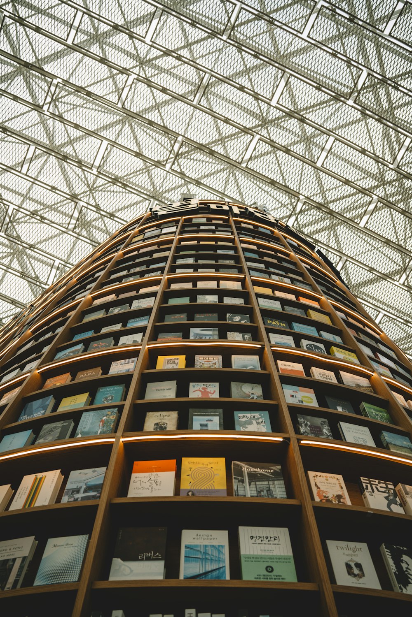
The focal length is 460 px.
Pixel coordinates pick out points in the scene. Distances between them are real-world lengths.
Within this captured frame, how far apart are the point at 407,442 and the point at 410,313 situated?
13028mm

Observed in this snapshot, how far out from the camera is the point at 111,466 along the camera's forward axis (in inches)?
109

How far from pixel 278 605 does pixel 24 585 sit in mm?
1450

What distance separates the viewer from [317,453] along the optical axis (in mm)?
3082

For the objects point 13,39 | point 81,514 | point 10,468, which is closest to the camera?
point 81,514

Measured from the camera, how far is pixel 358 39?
10977mm

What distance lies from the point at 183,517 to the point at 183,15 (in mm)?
11457

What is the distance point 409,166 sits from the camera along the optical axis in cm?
1225

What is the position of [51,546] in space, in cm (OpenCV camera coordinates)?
(-90, 138, 268)

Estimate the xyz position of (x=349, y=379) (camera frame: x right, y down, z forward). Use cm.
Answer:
(131, 65, 421)

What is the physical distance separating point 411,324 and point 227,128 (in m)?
8.84

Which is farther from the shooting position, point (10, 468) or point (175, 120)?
point (175, 120)

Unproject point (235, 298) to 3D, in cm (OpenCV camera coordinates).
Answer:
(35, -12, 533)

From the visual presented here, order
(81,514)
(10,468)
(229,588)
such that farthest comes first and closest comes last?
(10,468) > (81,514) > (229,588)

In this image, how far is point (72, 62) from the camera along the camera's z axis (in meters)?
12.0

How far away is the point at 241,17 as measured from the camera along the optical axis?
11.0 meters

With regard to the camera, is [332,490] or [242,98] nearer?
[332,490]

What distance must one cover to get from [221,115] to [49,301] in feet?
24.0

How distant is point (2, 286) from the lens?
16.4m

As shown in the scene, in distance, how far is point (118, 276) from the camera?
636cm

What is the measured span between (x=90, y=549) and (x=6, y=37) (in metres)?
13.3

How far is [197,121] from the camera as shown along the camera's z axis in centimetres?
1257

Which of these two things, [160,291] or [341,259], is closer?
[160,291]
